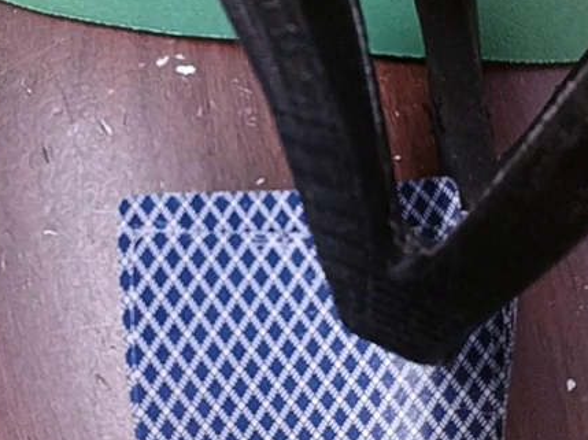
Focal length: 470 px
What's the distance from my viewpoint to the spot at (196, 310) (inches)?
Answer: 2.9 inches.
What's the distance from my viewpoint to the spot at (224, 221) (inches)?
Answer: 3.0 inches.
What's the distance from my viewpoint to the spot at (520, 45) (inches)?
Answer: 4.3 inches.
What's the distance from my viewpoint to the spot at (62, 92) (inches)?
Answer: 4.3 inches.
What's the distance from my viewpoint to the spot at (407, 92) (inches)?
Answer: 4.3 inches.
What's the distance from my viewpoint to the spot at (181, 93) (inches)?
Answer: 4.3 inches.
